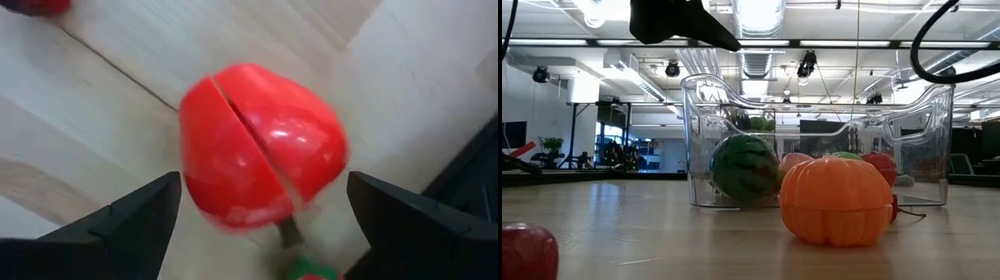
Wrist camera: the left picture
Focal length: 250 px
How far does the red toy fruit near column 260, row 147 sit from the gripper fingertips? I estimate 0.039 meters.
